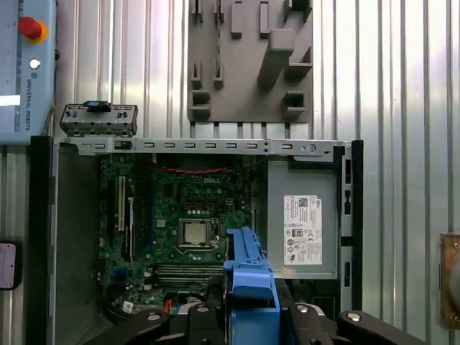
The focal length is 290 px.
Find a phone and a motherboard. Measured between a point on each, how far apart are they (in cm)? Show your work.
Phone: pixel (10, 248), depth ≈ 45.7 cm
Motherboard: pixel (167, 215), depth ≈ 45.6 cm
Difference in the image plane ≈ 26.2 cm
Depth difference = 45.7 - 45.6 = 0.1 cm
Straight-line distance = √(difference in the image plane² + depth difference²) = √(26.2² + 0.1²) = 26.2 cm
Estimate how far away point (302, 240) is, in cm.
31.7
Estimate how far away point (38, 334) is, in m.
0.30
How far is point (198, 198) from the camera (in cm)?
45.6
